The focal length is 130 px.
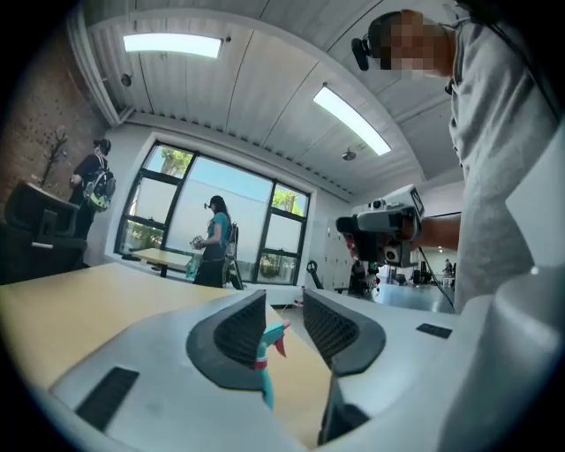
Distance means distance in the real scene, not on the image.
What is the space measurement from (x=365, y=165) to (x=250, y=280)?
10.253 feet

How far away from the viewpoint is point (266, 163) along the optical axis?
7.920 feet

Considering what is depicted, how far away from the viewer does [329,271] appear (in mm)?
2346

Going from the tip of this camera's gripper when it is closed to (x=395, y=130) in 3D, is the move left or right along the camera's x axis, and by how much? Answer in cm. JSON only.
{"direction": "right", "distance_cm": 134.3}

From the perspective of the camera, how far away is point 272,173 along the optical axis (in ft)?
8.49

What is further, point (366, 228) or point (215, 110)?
point (215, 110)

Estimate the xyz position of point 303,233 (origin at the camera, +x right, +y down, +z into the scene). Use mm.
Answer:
(411, 151, 3005)

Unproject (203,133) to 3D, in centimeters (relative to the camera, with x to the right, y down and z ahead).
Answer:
(-140.3, -160.5, 180.6)

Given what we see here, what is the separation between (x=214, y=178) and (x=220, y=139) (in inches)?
28.35

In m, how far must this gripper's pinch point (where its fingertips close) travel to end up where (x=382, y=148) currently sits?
2.05

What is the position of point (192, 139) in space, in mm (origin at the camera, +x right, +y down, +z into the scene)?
(-1599, -1512, 1798)

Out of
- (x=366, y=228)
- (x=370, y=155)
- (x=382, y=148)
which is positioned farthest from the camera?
(x=370, y=155)

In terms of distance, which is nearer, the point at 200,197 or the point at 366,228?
the point at 366,228

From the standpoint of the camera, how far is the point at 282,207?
9.402 ft

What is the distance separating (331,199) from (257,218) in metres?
1.85

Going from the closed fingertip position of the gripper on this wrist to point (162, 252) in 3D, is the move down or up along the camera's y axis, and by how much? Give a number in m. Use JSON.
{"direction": "down", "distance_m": 0.282}

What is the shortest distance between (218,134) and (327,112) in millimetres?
1805

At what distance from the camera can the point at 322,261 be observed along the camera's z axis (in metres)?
2.29

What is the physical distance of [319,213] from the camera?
9.640 ft

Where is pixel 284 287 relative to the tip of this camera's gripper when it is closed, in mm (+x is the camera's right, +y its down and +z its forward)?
(-17, 1163, 2431)

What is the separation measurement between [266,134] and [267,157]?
1.489ft

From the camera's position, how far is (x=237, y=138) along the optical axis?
2.07 meters

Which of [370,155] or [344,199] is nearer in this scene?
[370,155]

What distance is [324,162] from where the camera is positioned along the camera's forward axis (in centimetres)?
242.5

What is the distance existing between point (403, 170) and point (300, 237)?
2556mm

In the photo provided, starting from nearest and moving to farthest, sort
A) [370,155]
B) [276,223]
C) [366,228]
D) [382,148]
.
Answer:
[366,228] < [382,148] < [370,155] < [276,223]

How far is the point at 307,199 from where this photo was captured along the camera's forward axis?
315.9 centimetres
